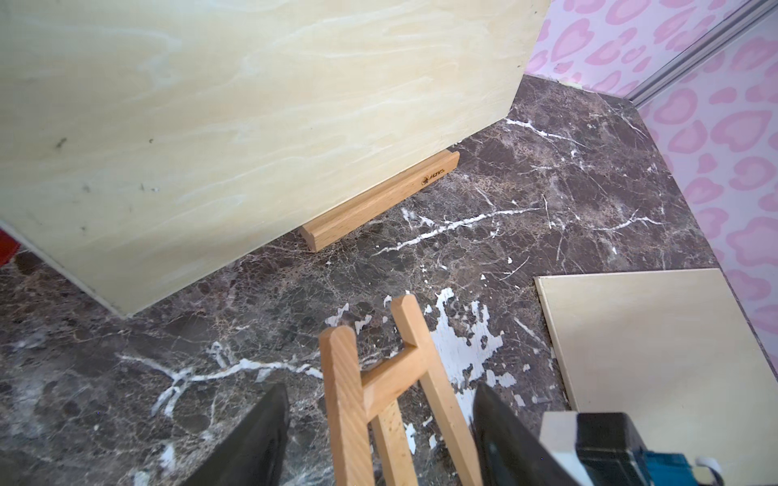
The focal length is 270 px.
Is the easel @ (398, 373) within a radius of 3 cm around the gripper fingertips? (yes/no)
no
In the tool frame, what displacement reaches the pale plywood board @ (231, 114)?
left by 7.9 cm, up by 8.0 cm, forward by 9.6 cm
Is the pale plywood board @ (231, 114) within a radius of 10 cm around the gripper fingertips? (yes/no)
no
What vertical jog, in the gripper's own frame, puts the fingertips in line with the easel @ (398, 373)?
down by 4.7 cm
